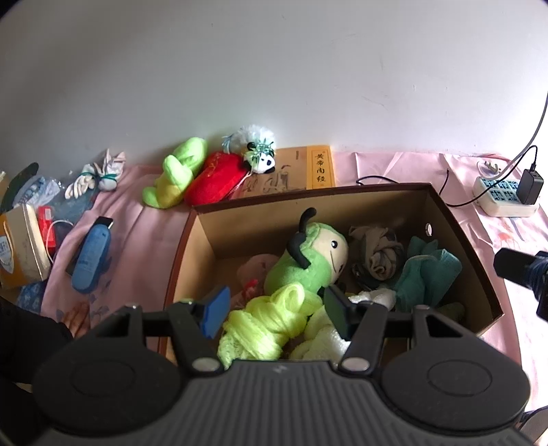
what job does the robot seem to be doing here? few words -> sorting soft toys with a box
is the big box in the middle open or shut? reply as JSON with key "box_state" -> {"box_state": "open"}
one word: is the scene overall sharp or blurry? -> sharp
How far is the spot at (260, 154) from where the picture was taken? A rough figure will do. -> Estimated at 490 millimeters.
